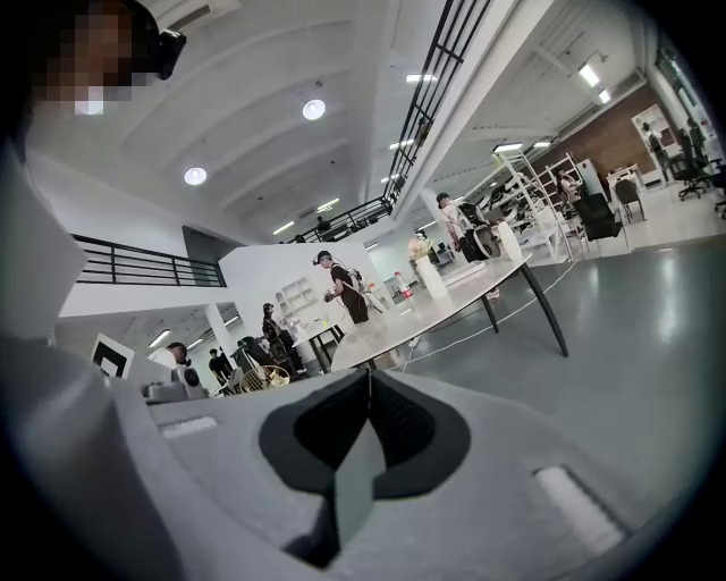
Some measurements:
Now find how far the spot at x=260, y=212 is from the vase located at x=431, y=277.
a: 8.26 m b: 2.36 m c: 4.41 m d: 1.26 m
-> a
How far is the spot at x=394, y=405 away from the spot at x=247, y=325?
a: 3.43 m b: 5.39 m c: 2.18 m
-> b
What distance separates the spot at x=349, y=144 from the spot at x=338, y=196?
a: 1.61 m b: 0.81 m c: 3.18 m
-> c
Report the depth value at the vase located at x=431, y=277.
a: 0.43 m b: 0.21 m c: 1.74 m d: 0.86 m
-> d
